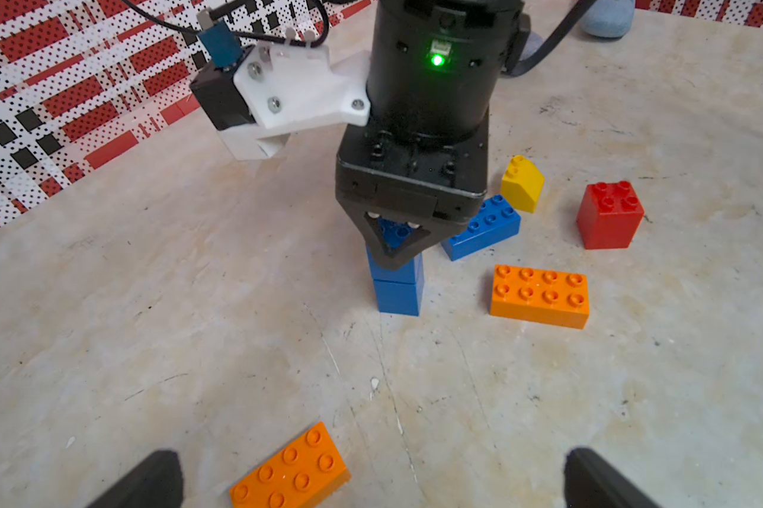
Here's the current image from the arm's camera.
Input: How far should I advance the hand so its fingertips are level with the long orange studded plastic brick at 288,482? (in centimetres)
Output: 8.4cm
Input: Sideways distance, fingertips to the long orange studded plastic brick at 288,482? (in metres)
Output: 0.046m to the left
